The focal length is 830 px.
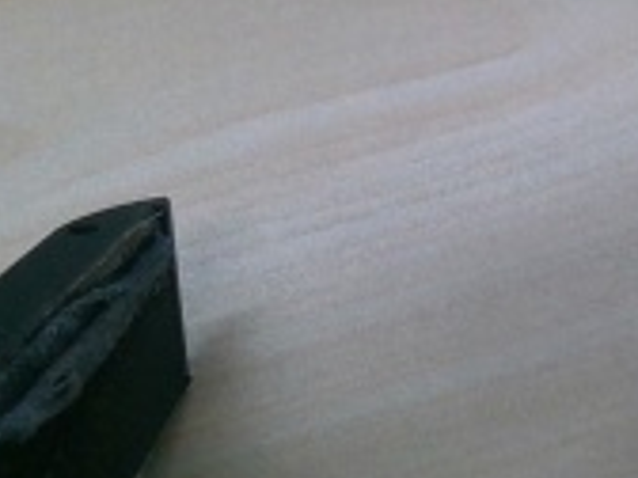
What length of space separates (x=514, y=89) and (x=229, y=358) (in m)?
0.055

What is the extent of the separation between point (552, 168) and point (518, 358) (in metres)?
0.028

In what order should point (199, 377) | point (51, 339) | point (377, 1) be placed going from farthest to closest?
1. point (377, 1)
2. point (199, 377)
3. point (51, 339)

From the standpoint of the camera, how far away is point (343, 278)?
4.29 inches

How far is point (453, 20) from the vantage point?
12.6 cm

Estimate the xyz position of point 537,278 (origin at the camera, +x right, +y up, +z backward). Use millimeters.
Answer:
(29, -5, -105)

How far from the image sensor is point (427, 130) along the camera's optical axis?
0.117m

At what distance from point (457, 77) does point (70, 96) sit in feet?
0.190

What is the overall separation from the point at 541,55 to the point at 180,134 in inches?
2.15

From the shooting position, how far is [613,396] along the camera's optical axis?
97 millimetres

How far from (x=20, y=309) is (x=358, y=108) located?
0.061m

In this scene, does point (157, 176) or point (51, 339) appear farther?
point (157, 176)

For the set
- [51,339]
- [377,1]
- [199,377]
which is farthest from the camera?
[377,1]

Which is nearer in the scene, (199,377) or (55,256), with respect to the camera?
(55,256)

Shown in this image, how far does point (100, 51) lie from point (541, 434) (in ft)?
0.286

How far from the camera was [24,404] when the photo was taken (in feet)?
0.227

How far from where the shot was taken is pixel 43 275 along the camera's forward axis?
79mm

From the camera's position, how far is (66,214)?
120 millimetres

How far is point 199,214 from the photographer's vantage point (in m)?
0.117

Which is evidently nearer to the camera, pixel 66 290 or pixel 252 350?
pixel 66 290

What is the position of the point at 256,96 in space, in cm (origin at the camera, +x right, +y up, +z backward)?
(-0.9, 2.1, -12.4)

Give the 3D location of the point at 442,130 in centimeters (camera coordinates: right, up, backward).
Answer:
(1.8, 1.6, -11.7)

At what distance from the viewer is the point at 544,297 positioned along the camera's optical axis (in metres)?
0.103
